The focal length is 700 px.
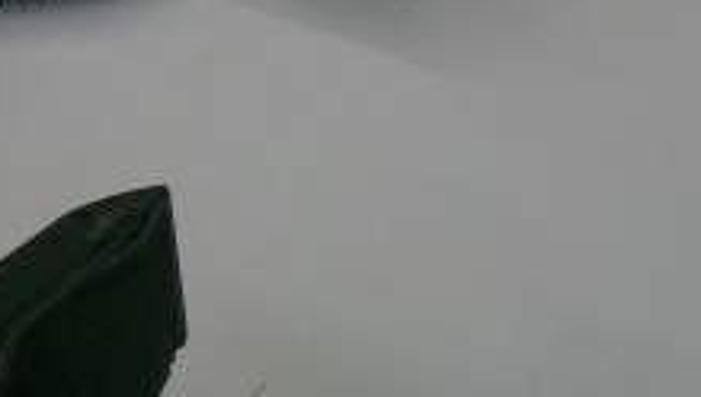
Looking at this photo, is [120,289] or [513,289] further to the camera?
[513,289]

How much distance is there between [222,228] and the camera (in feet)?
0.736

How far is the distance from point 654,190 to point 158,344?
18.4 cm

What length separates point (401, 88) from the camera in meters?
0.265

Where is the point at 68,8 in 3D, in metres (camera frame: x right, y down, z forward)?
(-0.121, -0.083, 0.320)

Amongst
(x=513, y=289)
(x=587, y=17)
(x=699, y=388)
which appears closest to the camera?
(x=699, y=388)

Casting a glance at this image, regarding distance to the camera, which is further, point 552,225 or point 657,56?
point 657,56

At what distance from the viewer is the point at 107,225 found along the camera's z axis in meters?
0.076

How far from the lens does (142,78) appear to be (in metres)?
0.281

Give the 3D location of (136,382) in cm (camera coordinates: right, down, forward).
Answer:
(-2.2, 1.9, 7.6)

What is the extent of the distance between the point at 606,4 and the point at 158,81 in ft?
0.628

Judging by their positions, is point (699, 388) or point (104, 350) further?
point (699, 388)

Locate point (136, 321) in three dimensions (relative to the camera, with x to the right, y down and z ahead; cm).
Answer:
(-2.1, 1.2, 7.6)

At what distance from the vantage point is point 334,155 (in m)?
0.242

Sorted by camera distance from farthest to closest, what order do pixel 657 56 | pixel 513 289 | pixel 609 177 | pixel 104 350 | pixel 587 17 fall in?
pixel 587 17 > pixel 657 56 > pixel 609 177 > pixel 513 289 > pixel 104 350

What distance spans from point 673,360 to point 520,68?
133mm

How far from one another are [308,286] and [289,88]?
93 mm

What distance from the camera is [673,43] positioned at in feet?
0.889

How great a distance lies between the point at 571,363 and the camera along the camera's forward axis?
7.09 inches

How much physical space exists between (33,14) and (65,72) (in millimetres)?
51

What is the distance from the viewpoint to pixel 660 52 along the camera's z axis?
0.268 meters

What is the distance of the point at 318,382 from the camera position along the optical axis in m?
0.185

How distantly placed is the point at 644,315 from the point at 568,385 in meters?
0.033
